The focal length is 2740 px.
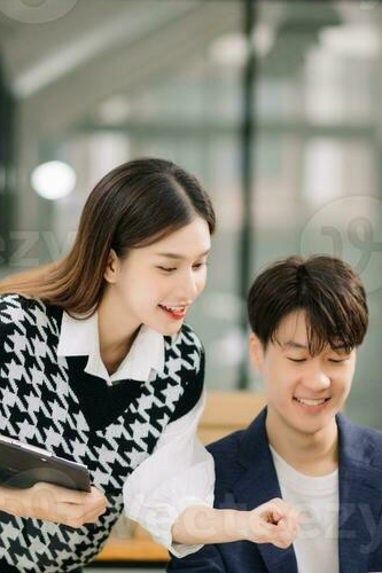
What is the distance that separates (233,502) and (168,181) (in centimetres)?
57

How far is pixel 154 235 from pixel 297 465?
59cm

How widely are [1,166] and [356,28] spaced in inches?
61.7

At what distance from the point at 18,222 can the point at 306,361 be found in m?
6.96

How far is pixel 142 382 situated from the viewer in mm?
4243

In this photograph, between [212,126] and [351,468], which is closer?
[351,468]

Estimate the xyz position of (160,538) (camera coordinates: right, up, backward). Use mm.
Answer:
(-46, -378, -4121)

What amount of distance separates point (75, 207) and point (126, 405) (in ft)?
23.1

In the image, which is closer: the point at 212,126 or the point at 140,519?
the point at 140,519

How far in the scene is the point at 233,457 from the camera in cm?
448

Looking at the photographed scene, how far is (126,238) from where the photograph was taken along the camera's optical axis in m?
4.11

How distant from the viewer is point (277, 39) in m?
11.3

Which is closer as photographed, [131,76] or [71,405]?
[71,405]

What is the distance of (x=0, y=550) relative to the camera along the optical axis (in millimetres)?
4224

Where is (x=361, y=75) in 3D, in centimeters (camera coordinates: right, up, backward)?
(70, 87, -1127)

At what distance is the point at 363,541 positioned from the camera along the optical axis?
169 inches

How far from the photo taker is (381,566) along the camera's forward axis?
14.1 ft

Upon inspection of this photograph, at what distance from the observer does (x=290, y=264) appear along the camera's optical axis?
14.5 feet

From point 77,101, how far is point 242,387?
1.36 m

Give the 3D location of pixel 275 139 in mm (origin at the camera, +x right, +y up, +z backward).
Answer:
(352, 611, -11357)

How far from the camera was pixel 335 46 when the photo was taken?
1128 centimetres
